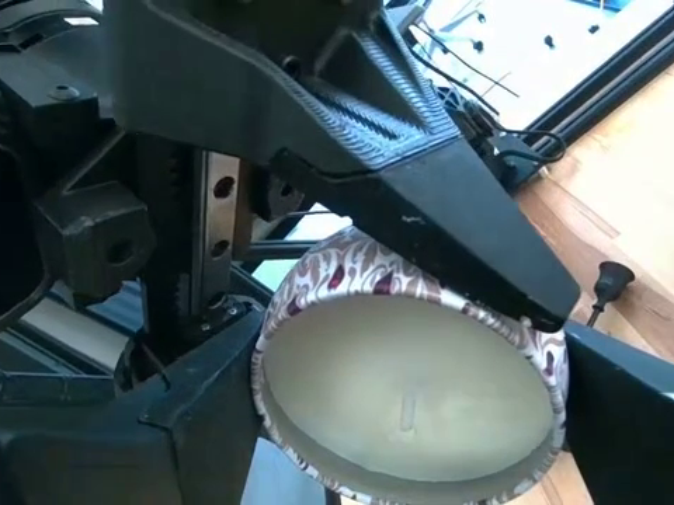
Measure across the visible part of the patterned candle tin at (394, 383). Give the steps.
Real size ~ 6.3 cm
Opposite edges: (265, 320), (552, 462)
Apparent size = sqrt((552 - 265)**2 + (462 - 320)**2) = 320 px
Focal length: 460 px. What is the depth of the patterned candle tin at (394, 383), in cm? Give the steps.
Distance from the camera = focal length * real size / apparent size = 460 * 6.3 / 320 = 9.1 cm
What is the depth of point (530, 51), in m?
2.649
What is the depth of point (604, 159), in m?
0.557
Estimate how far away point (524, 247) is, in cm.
8.2
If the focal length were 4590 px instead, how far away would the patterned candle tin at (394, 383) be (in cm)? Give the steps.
Distance from the camera = focal length * real size / apparent size = 4590 * 6.3 / 320 = 90.4 cm
